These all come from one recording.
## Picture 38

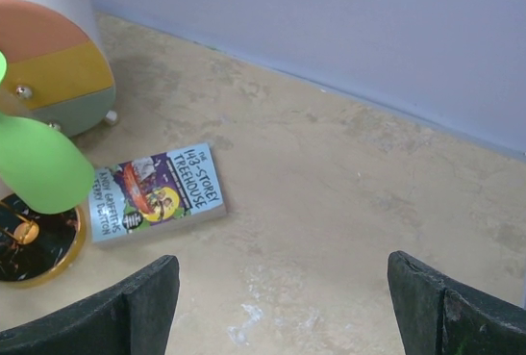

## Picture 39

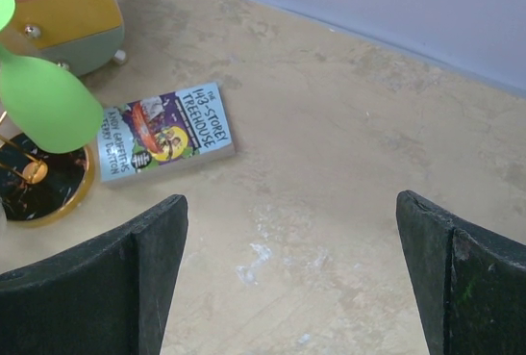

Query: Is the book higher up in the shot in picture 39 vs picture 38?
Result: yes
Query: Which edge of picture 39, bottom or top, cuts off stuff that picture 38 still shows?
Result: top
